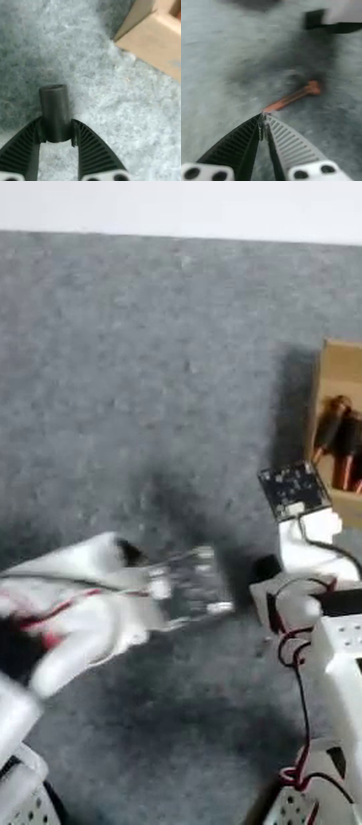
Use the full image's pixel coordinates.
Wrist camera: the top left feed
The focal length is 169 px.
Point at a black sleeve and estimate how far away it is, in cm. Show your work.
Location: (54, 109)
Edges: (51, 84), (59, 142)
Size in pixels = sqrt((59 - 51)^2 + (142 - 84)^2) = 59 px
Actual size: about 3.7 cm
Depth = focal length * actual size / size in pixels = 169 * 3.7 / 59 = 10.6 cm
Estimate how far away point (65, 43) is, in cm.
12.5
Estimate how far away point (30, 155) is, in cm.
9.0
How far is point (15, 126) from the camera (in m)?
0.12
